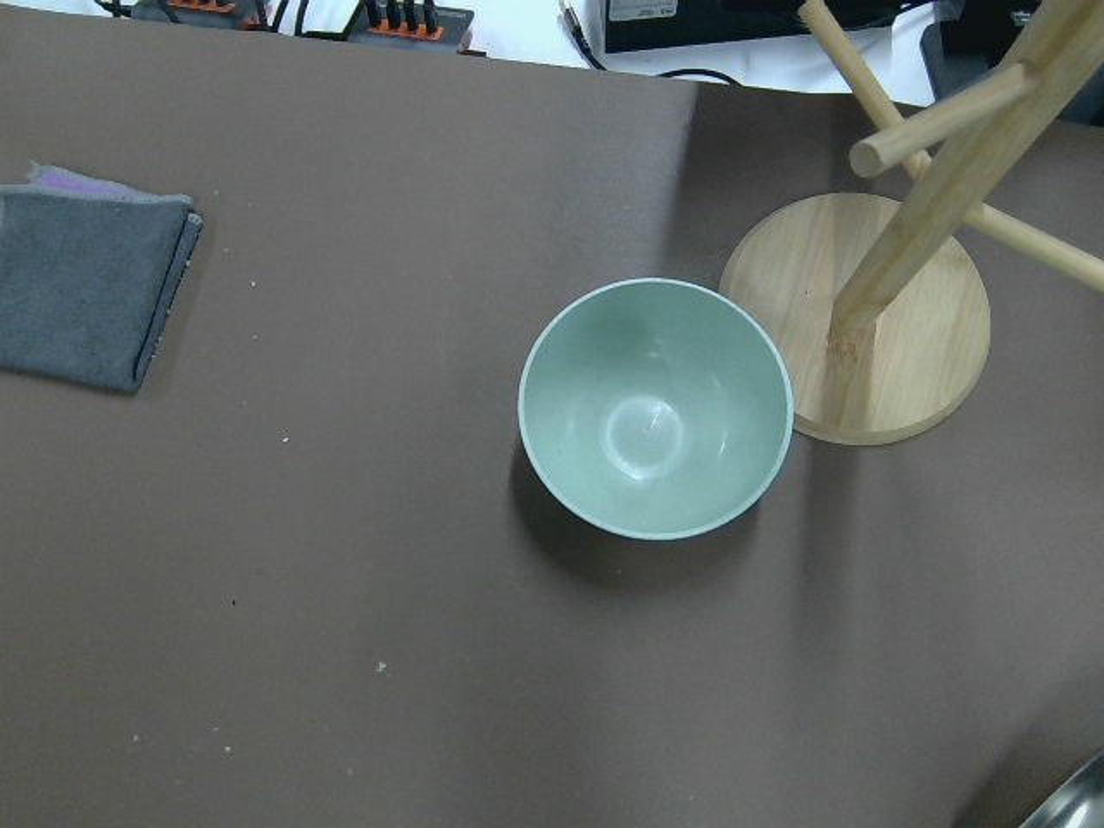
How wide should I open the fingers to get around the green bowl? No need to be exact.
5 inches
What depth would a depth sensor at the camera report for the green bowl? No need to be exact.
17 inches
